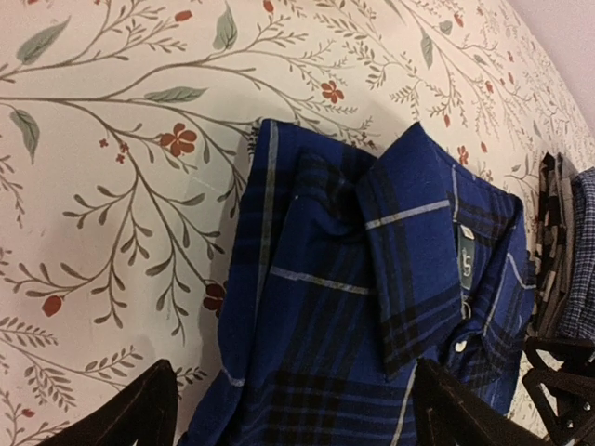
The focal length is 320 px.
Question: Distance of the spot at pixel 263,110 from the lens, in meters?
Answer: about 0.153 m

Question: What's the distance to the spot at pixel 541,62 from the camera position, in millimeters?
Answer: about 360 mm

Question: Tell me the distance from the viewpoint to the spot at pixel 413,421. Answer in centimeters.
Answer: about 14.0 cm

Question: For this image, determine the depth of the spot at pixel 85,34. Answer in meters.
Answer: about 0.112 m

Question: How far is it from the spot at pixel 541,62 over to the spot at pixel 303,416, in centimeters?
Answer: about 57.3 cm

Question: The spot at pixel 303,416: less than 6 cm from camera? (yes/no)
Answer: no

